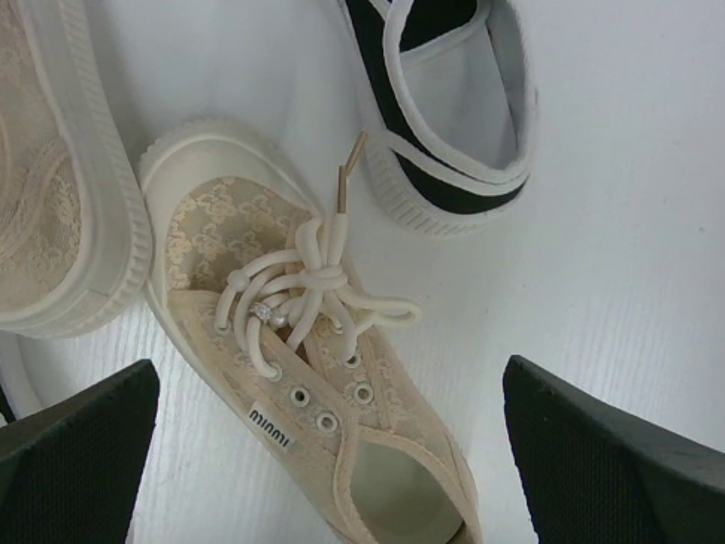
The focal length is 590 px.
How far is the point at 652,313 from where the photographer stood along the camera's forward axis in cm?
35.1

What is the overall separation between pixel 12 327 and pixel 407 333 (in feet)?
0.634

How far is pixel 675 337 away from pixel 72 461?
349 mm

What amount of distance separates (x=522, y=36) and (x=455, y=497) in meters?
0.198

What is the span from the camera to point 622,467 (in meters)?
0.087

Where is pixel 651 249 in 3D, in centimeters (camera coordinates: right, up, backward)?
(16.8, 1.3, -34.9)

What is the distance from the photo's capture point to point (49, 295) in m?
0.205

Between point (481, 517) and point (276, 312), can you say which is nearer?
point (276, 312)

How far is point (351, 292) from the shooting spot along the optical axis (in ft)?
0.795

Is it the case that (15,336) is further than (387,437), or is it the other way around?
(15,336)

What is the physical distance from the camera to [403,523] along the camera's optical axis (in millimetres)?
264

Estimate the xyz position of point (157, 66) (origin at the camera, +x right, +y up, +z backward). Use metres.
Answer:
(-0.104, 0.105, -0.296)

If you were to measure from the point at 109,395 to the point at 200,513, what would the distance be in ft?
0.730

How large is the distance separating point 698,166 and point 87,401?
14.14 inches

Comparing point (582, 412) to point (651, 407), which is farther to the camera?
point (651, 407)

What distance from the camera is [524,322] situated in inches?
13.26

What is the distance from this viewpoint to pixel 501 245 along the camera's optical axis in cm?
33.3

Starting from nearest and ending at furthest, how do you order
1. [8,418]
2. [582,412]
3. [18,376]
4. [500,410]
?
[582,412] → [8,418] → [18,376] → [500,410]

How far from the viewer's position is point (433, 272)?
326 mm

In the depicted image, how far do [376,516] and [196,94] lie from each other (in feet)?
0.737

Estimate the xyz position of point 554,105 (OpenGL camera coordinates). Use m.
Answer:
(0.106, 0.093, -0.335)

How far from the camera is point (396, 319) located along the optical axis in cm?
25.4

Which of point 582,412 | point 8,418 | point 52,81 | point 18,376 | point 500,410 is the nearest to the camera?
point 582,412
